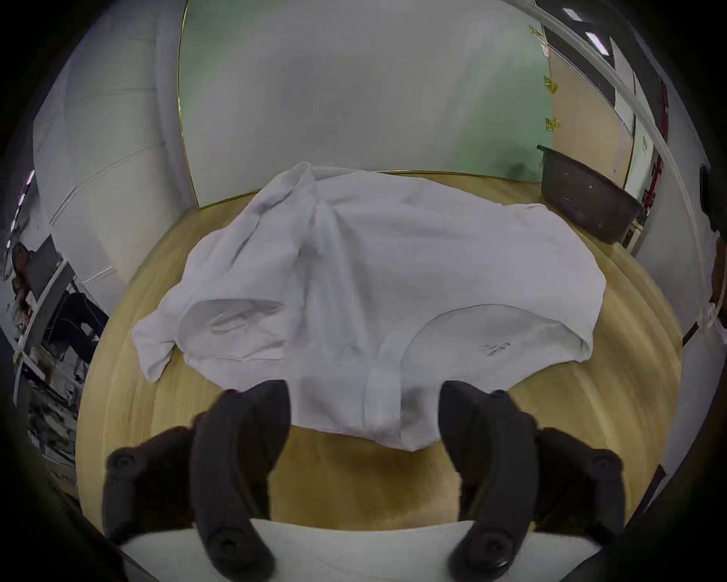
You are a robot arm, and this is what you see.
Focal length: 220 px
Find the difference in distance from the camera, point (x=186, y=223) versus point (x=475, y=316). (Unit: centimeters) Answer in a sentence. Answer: The depth gap between point (x=475, y=316) and the farther point (x=186, y=223) is 18.6 cm.
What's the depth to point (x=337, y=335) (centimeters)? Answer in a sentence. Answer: From the viewpoint of this photo, point (x=337, y=335) is 15.8 cm away.
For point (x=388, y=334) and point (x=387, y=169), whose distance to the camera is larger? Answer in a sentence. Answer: Of point (x=388, y=334) and point (x=387, y=169), the camera is farther from point (x=387, y=169).
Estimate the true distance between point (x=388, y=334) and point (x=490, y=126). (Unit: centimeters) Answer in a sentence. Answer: As the crow flies, point (x=388, y=334) to point (x=490, y=126) is 67.3 cm.
